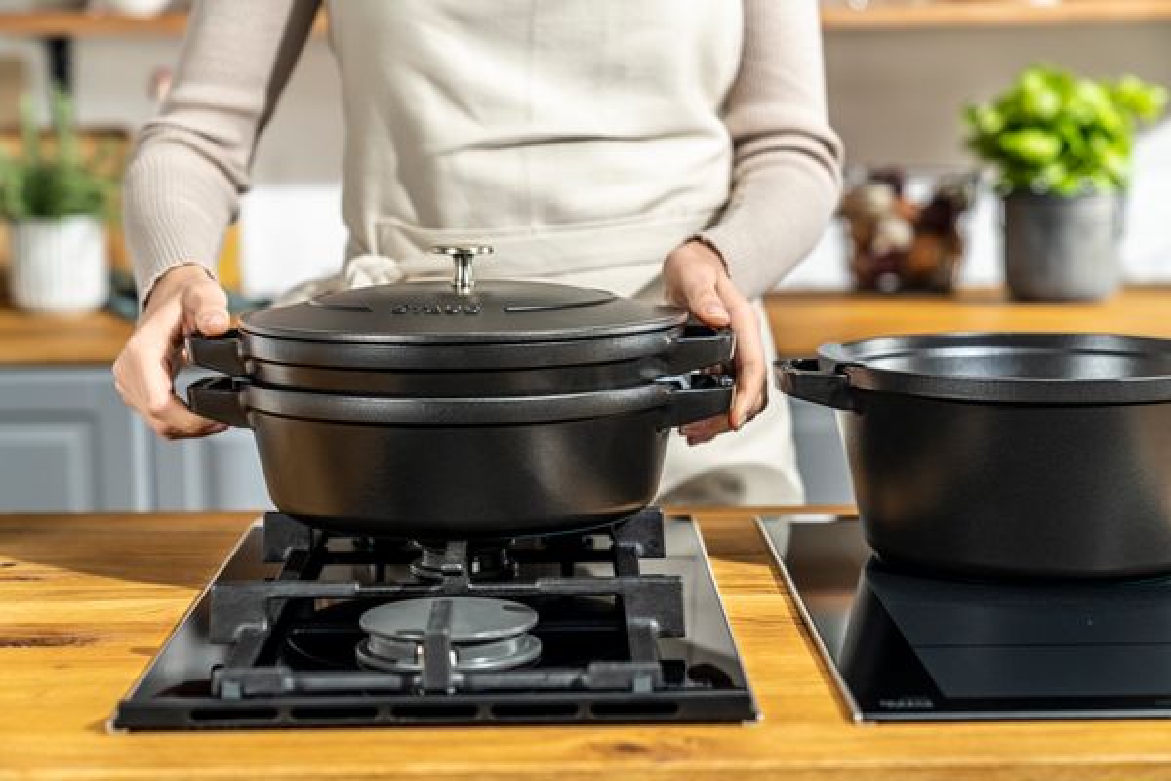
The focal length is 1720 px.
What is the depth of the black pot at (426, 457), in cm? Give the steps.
Endpoints: (186, 399), (731, 399)
True span ≈ 27.1 cm
Apparent span = 731 - 186 = 545 px
Depth = focal length · true span / apparent span = 1720 · 27.1 / 545 = 85.5 cm
